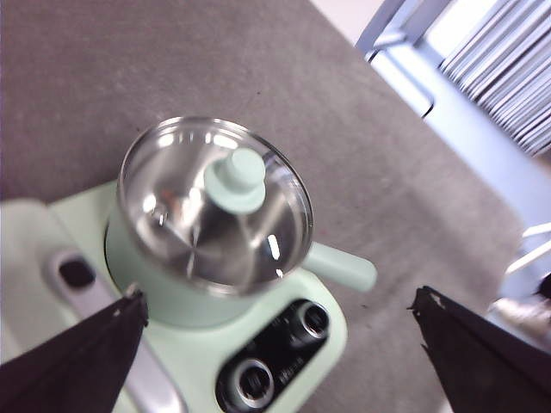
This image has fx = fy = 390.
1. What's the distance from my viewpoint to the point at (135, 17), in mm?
Depth: 596 mm.
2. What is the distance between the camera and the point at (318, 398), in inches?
The camera is 15.9 in from the point at (318, 398).
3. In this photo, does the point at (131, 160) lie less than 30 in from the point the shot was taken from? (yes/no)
yes
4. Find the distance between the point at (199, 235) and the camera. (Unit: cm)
Close to 27.1 cm.
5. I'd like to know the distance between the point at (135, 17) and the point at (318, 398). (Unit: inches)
About 23.0 in, straight-line.
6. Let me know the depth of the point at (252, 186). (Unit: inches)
Around 11.2 in.
